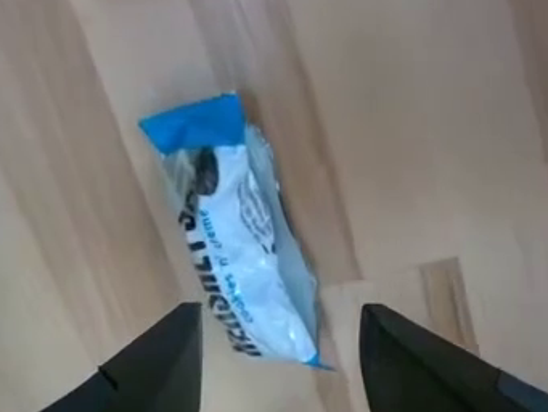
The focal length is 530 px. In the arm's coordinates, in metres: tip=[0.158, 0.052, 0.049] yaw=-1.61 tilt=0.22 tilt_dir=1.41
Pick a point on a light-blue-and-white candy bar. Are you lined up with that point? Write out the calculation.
Light-blue-and-white candy bar: at (240, 264)
Going straight down, the gripper lands at: (320, 246)
Offset right in the image ≈ -0.020 m
Offset up in the image ≈ -0.001 m
Image right, in the arm's axes = (cos(yaw), sin(yaw)) = (cos(-1.61), sin(-1.61)) = (-0.039, -0.999)
Image up, in the arm's axes = (-sin(yaw), cos(yaw)) = (0.999, -0.039)
Move = offset right * image right + offset up * image up = -0.020 * (-0.039, -0.999) + (-0.001) * (0.999, -0.039) = (0.000, 0.020) m
Target = tip + move = (0.158, 0.052) + (0.000, 0.020) = (0.158, 0.072) m
Distance to move = sqrt(0.000^2 + 0.020^2) = 0.02000 m
Lined up (within 0.02 m)? 0.02000 >= 0.02, so no
